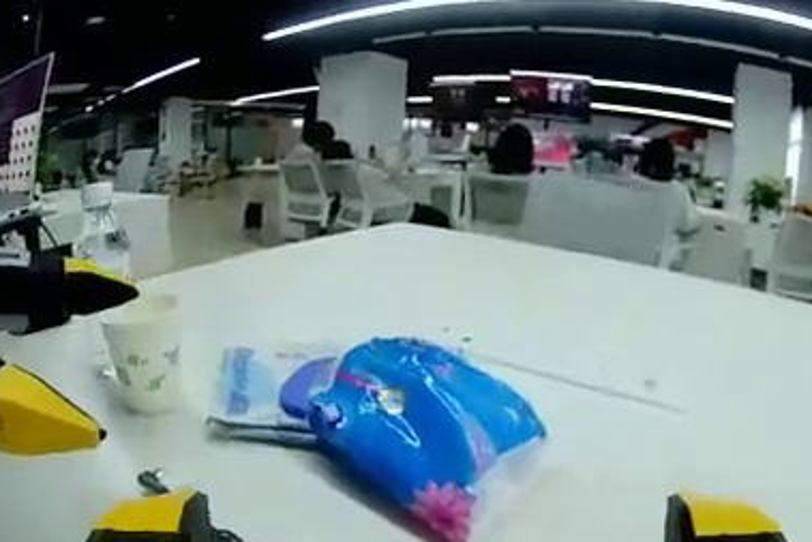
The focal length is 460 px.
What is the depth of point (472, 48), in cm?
512.2
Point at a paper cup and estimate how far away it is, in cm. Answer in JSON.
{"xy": [142, 328], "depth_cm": 28.1}
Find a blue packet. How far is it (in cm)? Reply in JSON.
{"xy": [427, 429], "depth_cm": 24.7}
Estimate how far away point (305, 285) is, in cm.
64.2
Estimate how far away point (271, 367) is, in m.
0.367
